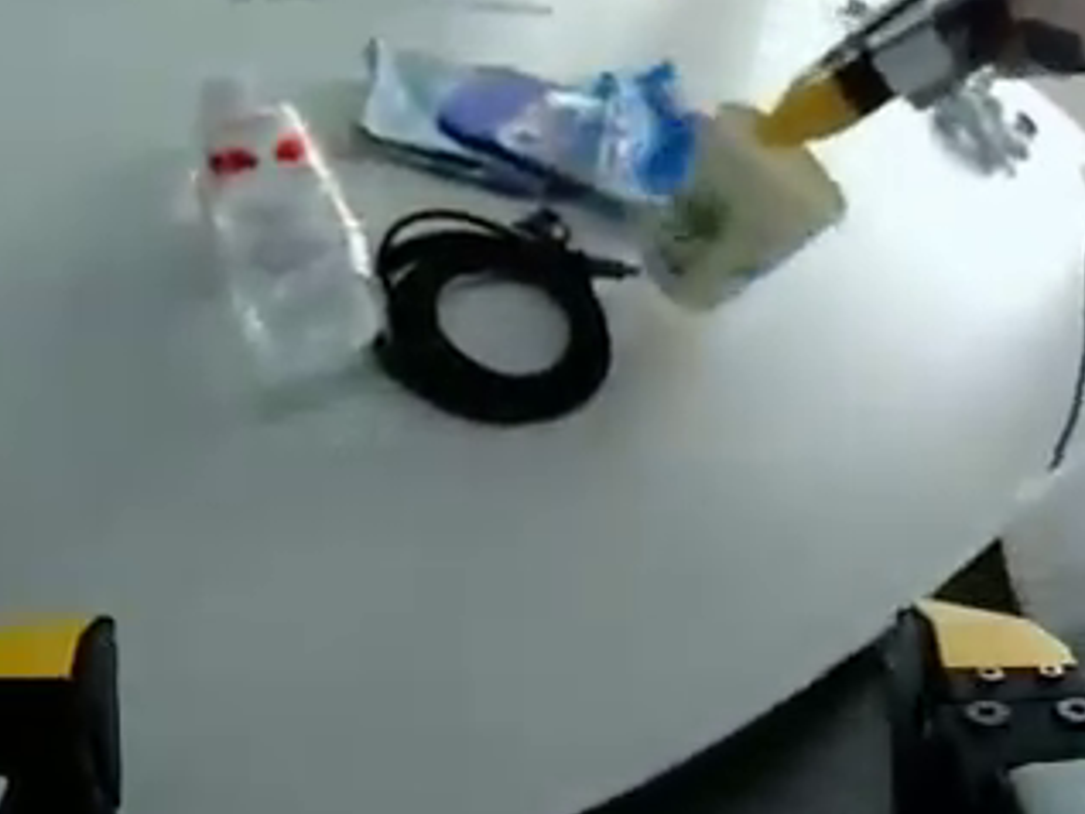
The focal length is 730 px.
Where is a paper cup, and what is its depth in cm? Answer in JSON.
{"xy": [751, 203], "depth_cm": 27.9}
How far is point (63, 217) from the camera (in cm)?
29.9
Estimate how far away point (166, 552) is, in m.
0.21
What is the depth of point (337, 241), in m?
0.27
